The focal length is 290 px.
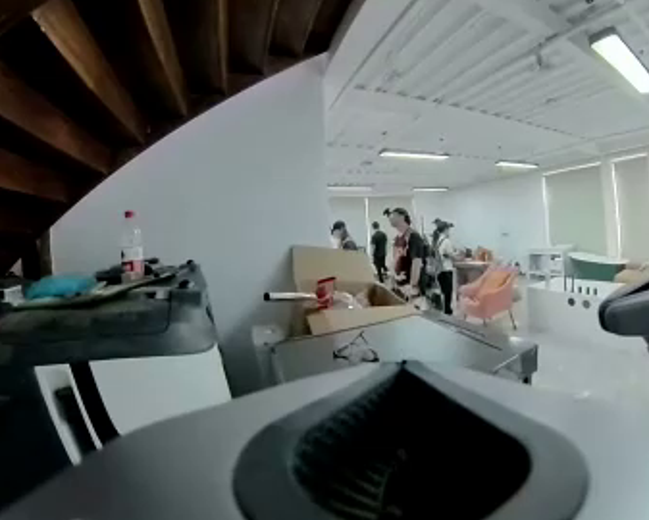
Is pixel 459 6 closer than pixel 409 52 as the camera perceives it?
Yes

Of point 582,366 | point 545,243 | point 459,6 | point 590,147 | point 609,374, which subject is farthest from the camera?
point 545,243

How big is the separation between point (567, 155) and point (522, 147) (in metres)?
1.279

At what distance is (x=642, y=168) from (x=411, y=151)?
4.713 m

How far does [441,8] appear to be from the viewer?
4.532ft

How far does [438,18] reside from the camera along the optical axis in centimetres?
148.6

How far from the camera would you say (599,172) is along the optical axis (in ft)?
13.087

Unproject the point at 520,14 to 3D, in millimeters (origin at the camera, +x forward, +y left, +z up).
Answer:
(1071, -1071, 1438)

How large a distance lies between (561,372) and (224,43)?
3.606m

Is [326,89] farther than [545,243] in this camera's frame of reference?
No

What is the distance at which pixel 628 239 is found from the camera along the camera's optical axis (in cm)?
372.2

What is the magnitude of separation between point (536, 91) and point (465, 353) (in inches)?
127.26

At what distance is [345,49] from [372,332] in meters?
1.720

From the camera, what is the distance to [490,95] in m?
2.552

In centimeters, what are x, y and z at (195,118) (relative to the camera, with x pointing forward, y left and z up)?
(167.8, 83.5, 84.6)

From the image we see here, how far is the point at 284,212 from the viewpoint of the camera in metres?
1.962

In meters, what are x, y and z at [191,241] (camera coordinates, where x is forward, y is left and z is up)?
(1.788, 0.819, 0.099)

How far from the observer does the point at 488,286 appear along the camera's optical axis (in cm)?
357.8

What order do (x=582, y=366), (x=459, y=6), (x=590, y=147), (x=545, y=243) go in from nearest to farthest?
(x=459, y=6) < (x=582, y=366) < (x=590, y=147) < (x=545, y=243)

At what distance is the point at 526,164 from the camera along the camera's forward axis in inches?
180.33

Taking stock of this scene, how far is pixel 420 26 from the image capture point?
158.9cm

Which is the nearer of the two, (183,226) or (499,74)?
(183,226)

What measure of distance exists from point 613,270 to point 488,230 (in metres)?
3.024
